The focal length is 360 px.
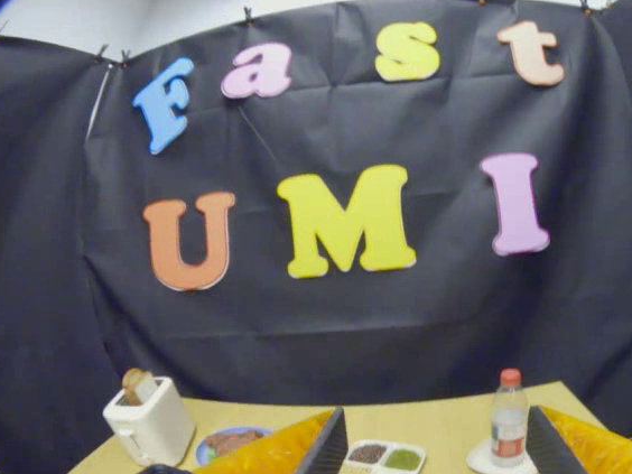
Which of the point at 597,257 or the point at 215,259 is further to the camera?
the point at 215,259

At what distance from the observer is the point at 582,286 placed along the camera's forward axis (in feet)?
2.42

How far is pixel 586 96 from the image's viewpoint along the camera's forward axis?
0.71 meters

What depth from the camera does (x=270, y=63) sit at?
0.94 meters

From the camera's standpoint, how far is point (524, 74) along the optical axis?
2.510ft

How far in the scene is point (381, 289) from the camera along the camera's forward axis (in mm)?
873

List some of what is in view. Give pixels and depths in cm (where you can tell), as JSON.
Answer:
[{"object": "white divided dish", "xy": [387, 466], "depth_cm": 50.1}, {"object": "clear bottle", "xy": [509, 419]}, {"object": "cream toaster", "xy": [149, 421]}, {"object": "white coaster", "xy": [500, 464], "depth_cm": 42.0}]

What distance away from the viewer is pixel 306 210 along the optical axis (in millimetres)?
916

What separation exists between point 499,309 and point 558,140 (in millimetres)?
534

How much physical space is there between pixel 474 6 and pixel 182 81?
935 mm

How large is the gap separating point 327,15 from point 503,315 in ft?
3.69

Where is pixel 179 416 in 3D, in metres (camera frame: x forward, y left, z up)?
(0.654, 0.339, -0.417)

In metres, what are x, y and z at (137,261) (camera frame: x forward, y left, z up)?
(1.014, 0.570, -0.071)

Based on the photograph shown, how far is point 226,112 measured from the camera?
96.6 cm

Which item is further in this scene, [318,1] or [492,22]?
[318,1]

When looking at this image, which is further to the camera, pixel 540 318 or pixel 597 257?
pixel 540 318

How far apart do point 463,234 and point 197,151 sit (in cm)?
78.0

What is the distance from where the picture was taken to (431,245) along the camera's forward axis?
0.85 meters
